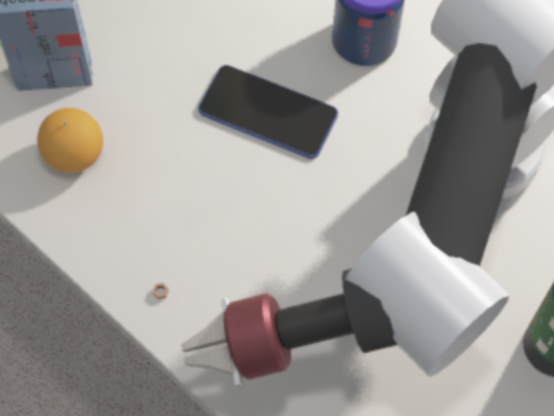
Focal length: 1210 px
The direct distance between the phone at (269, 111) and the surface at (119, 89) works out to 0.18 m.
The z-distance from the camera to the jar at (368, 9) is 1.39 m.
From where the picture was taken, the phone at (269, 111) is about 1.45 m away.
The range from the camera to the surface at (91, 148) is 1.38 m.
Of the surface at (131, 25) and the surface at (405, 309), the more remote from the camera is the surface at (131, 25).
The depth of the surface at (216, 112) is 1.45 m.
